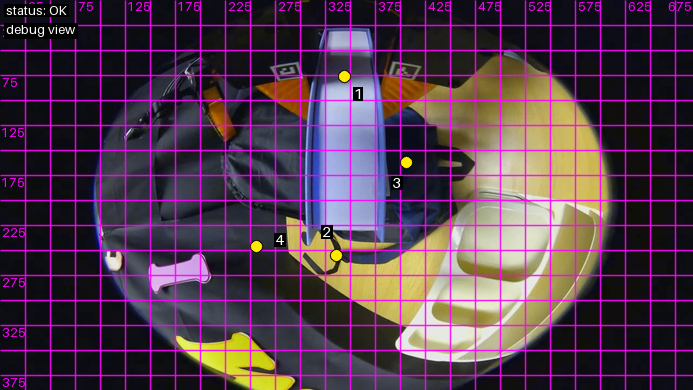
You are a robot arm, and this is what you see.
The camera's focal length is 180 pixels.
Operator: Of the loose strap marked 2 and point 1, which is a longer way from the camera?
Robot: The loose strap marked 2
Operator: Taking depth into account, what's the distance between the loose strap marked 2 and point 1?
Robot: 0.411 m
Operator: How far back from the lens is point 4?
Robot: 0.591 m
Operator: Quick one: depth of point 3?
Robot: 0.227 m
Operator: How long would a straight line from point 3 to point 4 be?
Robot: 0.647 m
